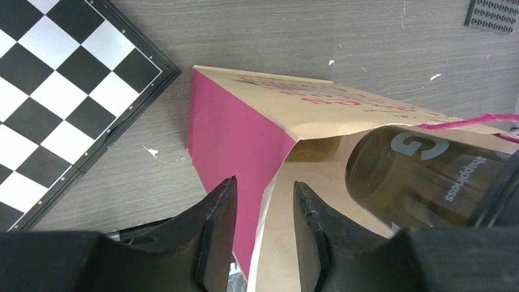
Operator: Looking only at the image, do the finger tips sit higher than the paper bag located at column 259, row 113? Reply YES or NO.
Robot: NO.
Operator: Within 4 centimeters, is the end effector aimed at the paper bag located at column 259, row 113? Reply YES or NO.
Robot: YES
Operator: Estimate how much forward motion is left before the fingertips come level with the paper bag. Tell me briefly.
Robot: Estimated 3.5 centimeters.
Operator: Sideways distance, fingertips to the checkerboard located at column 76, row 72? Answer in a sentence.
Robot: It's 19.3 centimeters to the left.
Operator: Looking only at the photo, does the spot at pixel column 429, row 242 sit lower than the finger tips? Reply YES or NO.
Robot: YES.
